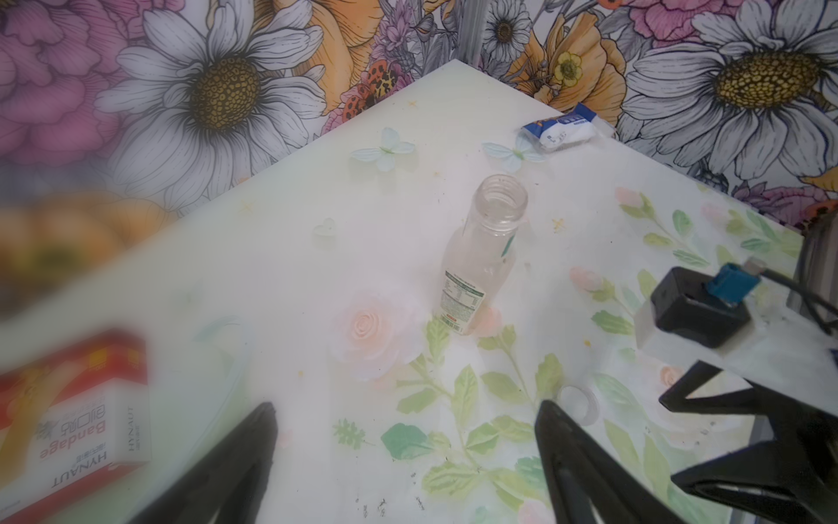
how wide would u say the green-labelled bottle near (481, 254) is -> about 5.8 centimeters
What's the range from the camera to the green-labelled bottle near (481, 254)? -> about 24.7 centimeters
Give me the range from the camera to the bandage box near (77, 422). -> about 27.3 centimeters
